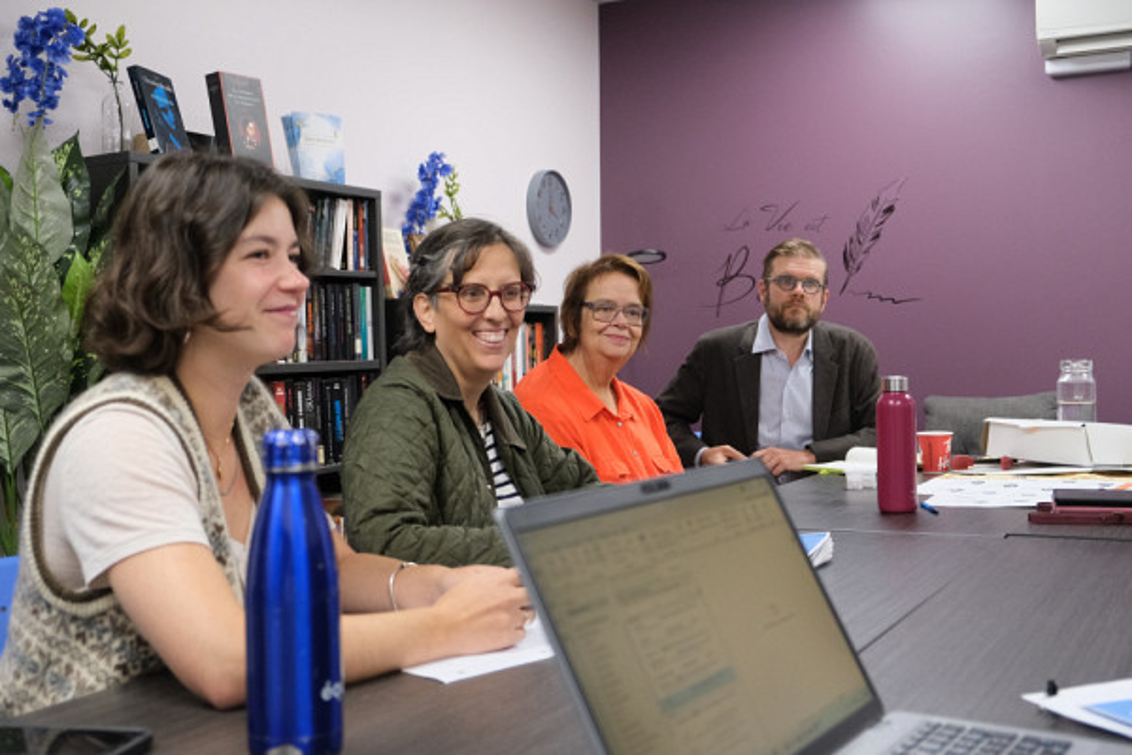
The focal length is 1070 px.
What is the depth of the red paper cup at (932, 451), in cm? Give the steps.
Endpoints: (934, 430), (934, 473)
Actual span ≈ 11.5 cm
Span in pixels = 473 − 430 = 43 px
Distance = focal length × actual span ÷ span in pixels = 1070 × 11.5 ÷ 43 = 286.2 cm
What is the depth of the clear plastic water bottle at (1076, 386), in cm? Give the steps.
Endpoints: (1077, 359), (1077, 421)
Actual span ≈ 23.4 cm
Span in pixels = 421 − 359 = 62 px
Distance = focal length × actual span ÷ span in pixels = 1070 × 23.4 ÷ 62 = 403.8 cm
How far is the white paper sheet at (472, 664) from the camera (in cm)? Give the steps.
Endpoints: (409, 674), (539, 620)
Actual span ≈ 14.6 cm
Span in pixels = √((539 − 409)² + (674 − 620)²) = 141 px
Distance = focal length × actual span ÷ span in pixels = 1070 × 14.6 ÷ 141 = 110.8 cm
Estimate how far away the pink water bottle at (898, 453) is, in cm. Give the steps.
Endpoints: (896, 375), (895, 514)
Actual span ≈ 27.6 cm
Span in pixels = √((896 − 895)² + (514 − 375)²) = 139 px
Distance = focal length × actual span ÷ span in pixels = 1070 × 27.6 ÷ 139 = 212.5 cm
